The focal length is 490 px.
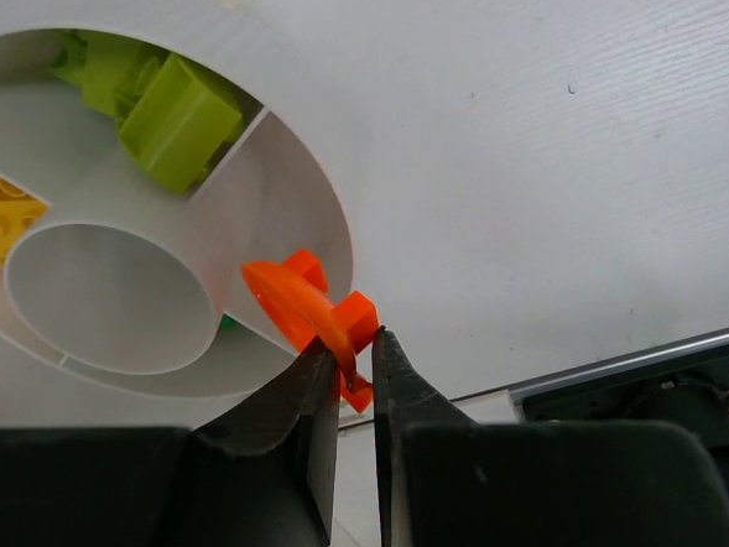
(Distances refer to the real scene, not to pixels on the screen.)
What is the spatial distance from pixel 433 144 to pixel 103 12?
0.494 ft

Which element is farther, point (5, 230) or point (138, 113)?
point (5, 230)

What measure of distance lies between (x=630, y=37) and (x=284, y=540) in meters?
0.239

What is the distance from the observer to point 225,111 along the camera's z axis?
0.445ft

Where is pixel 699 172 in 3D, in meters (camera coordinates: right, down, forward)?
(0.176, -0.053, 0.249)

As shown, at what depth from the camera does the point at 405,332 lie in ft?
1.038

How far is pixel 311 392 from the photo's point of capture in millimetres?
94

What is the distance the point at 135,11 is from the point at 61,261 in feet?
0.256

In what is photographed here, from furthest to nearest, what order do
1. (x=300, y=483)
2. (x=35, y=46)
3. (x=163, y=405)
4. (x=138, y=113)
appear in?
1. (x=163, y=405)
2. (x=35, y=46)
3. (x=138, y=113)
4. (x=300, y=483)

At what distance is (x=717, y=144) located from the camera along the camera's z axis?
23.9 centimetres

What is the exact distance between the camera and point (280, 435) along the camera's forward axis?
0.069 m

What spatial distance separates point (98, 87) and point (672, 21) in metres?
0.231

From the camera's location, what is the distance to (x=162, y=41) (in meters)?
0.127

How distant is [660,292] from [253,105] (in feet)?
0.896

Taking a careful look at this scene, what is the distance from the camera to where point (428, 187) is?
0.255 m

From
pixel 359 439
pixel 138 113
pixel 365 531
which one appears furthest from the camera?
pixel 365 531

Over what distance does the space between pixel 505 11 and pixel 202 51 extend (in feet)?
0.448

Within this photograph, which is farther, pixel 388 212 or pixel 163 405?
pixel 163 405

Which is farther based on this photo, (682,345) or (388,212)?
(682,345)

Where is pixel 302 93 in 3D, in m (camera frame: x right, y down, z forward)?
(-0.021, -0.062, 0.168)

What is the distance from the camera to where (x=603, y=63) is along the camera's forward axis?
0.712 feet

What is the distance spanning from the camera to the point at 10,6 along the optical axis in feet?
0.670

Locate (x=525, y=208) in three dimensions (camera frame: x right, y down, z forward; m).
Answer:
(0.087, -0.035, 0.262)
